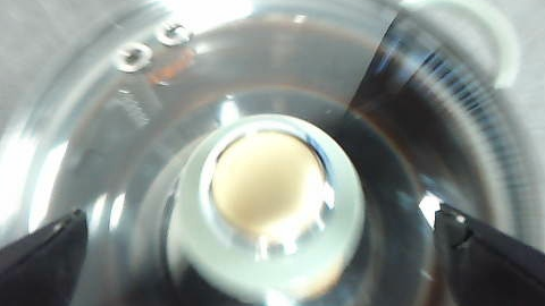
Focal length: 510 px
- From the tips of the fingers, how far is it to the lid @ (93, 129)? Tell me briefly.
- Straight-line range from the fingertips to the lid @ (93, 129): 15.0 centimeters.
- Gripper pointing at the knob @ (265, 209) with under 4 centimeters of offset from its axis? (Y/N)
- Y.
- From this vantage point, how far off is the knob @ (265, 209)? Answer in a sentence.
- The camera sees the knob @ (265, 209) at a depth of 17.4 centimeters.
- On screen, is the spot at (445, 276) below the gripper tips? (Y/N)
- Y.
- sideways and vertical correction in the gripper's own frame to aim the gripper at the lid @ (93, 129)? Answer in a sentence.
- It's 8.3 centimeters left and 2.3 centimeters down in the gripper's frame.
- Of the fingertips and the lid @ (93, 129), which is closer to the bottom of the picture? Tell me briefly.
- The fingertips are nearer the bottom of the picture than the lid @ (93, 129).
